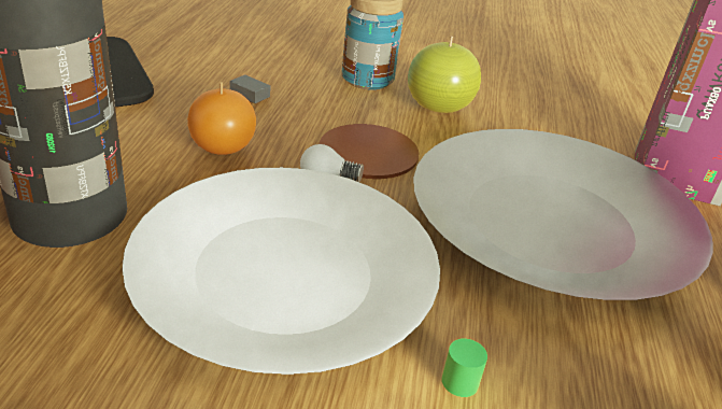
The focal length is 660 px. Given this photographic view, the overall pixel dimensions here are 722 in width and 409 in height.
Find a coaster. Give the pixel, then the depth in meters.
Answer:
[373, 149], 0.637 meters

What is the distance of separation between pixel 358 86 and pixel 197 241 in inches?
12.80

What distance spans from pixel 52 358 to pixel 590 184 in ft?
1.539

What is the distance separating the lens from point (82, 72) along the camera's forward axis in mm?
422

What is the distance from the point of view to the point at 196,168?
586 millimetres

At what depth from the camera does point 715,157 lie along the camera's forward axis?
0.599 meters

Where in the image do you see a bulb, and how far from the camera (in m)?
(329, 163), 0.565 m

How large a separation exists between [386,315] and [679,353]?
0.660 ft

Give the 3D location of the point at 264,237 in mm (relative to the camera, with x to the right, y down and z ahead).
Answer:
(-75, 25, 510)

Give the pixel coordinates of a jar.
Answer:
[372, 37]

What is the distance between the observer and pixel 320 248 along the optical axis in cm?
50.6

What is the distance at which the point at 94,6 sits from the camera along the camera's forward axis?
1.362 feet

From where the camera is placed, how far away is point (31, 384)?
0.382 m

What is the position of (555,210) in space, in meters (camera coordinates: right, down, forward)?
(0.168, 0.005, 0.582)

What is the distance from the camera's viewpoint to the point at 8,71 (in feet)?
1.312

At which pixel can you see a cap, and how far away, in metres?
[464, 367], 0.395 metres

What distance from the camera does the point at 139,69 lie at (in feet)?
2.351
